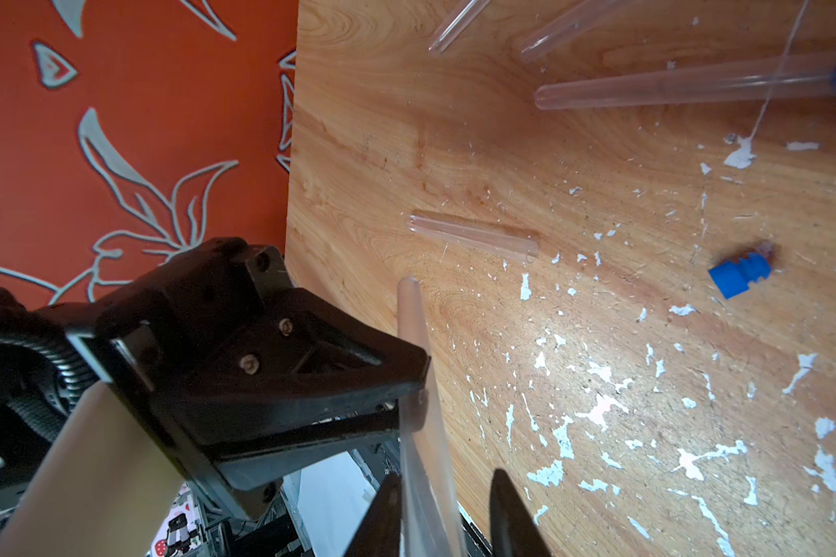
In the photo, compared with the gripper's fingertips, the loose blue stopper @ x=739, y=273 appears higher.
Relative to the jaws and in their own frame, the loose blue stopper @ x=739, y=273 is 14 centimeters to the right, 2 centimeters up and 9 centimeters forward.
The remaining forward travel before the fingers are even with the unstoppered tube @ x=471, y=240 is 22 centimeters.
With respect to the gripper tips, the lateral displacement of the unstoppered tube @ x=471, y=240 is 2 centimeters to the right.
